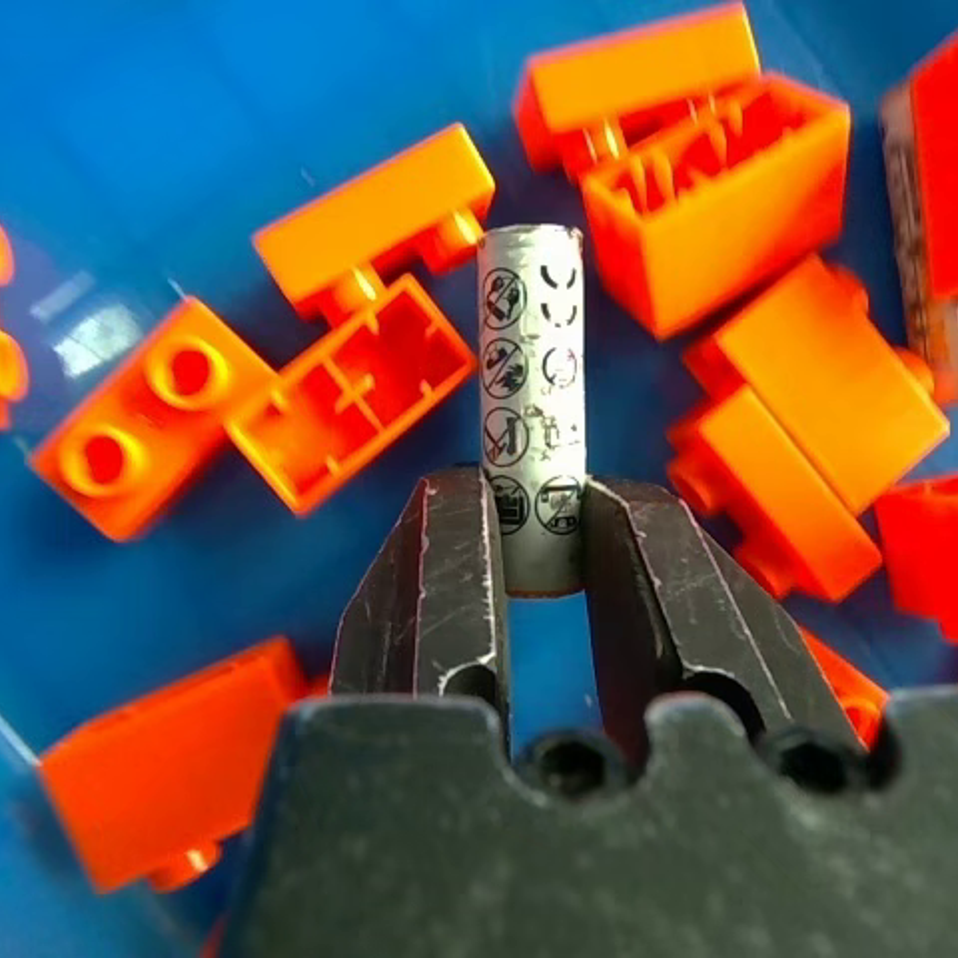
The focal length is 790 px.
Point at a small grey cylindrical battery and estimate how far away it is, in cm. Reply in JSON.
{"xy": [529, 264], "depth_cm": 10.2}
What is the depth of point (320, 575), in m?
0.115
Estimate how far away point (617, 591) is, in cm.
8.9
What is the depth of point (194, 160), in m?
0.116
